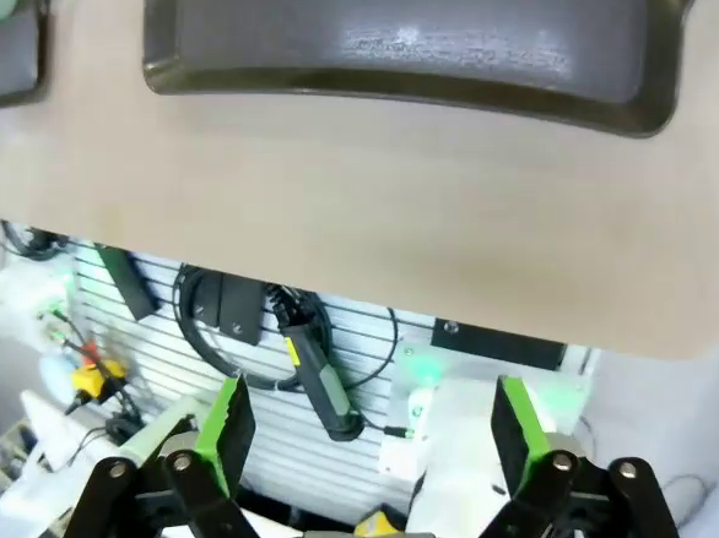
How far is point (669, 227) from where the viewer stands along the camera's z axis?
0.259m

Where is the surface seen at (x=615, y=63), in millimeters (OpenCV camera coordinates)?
(160, -130, 227)

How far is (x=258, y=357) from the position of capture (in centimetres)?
60.8

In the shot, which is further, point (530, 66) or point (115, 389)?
point (115, 389)

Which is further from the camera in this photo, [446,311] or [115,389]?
[115,389]

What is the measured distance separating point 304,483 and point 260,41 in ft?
2.188

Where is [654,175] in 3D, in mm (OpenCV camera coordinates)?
(199, -64, 251)

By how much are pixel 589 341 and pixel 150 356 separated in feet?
2.183

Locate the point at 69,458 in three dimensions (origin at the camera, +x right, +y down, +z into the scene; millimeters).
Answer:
(-672, 436, 808)

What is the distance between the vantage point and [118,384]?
713 millimetres

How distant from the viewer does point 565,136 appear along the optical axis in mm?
261

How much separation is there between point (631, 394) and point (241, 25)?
4.832 feet

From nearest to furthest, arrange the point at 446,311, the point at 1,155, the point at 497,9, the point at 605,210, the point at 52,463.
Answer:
the point at 497,9, the point at 605,210, the point at 446,311, the point at 1,155, the point at 52,463

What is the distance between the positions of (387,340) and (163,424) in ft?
1.235

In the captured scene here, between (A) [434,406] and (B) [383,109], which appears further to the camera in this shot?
(A) [434,406]

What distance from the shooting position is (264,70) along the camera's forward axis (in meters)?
0.301

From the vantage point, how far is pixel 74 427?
79.8 centimetres

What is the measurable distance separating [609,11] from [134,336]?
769 millimetres

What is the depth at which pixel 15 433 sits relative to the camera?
2394 mm

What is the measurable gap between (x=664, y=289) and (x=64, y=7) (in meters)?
0.618

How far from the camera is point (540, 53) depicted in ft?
0.792

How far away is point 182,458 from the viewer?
0.318 ft

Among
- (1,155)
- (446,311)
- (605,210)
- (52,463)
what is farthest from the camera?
(52,463)
